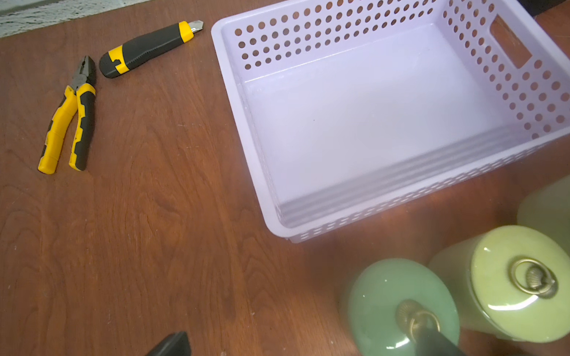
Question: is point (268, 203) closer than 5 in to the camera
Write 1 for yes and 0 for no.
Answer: 0

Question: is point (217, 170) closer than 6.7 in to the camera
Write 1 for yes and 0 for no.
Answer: 0

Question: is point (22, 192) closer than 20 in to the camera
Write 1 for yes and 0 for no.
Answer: 1

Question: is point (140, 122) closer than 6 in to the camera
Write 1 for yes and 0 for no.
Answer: 0

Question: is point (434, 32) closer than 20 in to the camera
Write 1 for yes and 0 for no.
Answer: 1

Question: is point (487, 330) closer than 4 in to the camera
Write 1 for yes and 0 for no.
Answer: 0

